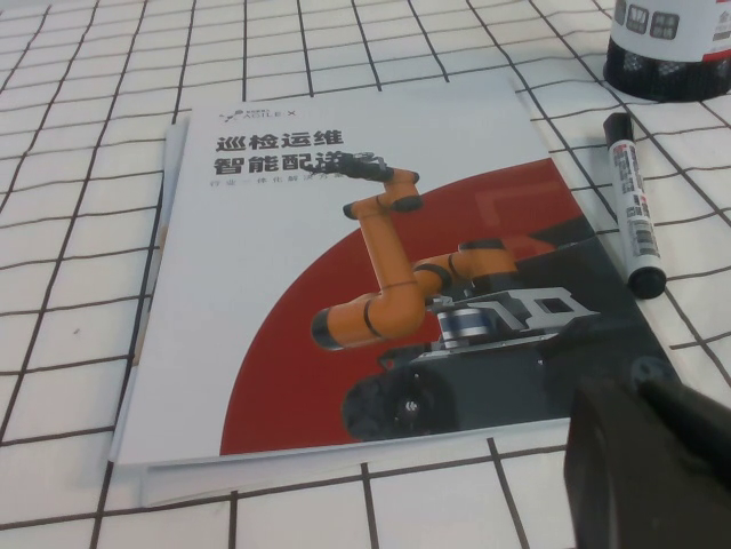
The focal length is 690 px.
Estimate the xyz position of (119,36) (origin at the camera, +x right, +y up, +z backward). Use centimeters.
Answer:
(-20.8, 21.5, -60.6)

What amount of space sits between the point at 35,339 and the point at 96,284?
0.133 feet

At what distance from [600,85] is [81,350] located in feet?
1.178

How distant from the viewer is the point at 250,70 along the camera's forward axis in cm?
53.0

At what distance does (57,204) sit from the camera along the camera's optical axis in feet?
1.338

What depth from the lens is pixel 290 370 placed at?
286 mm

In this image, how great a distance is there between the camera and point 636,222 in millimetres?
325

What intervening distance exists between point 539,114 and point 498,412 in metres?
0.243

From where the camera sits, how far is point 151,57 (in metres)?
0.563

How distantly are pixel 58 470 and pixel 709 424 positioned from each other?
0.240 metres

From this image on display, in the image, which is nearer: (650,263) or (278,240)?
(650,263)

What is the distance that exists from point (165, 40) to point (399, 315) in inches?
15.80

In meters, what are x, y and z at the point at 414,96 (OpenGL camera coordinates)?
(0.038, 0.127, -0.470)

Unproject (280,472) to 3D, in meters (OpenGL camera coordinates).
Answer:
(-0.029, -0.069, -0.254)

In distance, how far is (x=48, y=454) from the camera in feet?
0.888

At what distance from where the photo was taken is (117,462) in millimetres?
257

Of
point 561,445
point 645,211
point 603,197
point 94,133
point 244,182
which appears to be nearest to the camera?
point 561,445

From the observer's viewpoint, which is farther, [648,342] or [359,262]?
[359,262]

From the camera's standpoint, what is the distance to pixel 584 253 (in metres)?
0.328

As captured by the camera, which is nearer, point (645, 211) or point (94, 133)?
point (645, 211)

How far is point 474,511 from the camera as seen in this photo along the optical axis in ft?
0.778

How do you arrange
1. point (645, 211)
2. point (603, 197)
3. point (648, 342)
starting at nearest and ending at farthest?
point (648, 342) < point (645, 211) < point (603, 197)

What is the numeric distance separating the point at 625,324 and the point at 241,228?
0.193m
